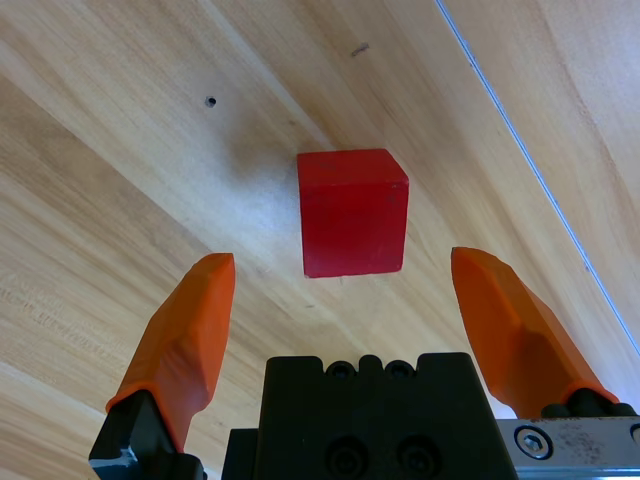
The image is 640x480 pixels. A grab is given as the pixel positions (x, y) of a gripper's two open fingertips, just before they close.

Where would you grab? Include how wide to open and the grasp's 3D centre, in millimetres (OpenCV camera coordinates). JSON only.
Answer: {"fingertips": [[274, 203], [413, 197]], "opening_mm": 62, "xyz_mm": [11, -19, 174]}

